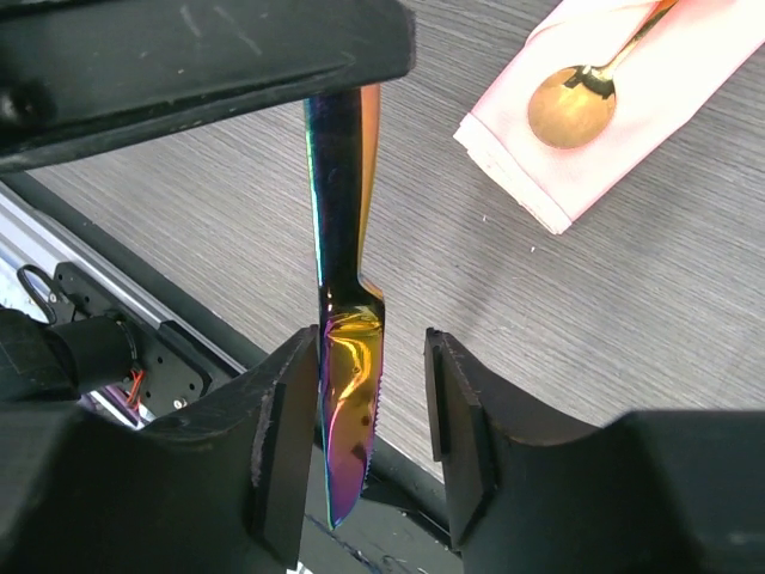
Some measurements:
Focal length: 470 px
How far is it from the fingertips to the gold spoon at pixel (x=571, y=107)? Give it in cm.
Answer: 16.8 centimetres, roughly.
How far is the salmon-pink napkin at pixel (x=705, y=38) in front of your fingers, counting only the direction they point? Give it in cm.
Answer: 15.1 centimetres forward.
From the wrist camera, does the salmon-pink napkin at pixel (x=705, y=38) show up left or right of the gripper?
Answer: Right for the salmon-pink napkin at pixel (x=705, y=38).
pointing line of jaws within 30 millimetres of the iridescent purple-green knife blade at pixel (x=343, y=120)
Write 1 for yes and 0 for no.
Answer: 0
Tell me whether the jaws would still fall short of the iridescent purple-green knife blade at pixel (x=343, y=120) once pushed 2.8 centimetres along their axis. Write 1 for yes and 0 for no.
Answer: 0
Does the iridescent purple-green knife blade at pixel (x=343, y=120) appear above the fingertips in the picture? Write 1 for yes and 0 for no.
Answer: 1.
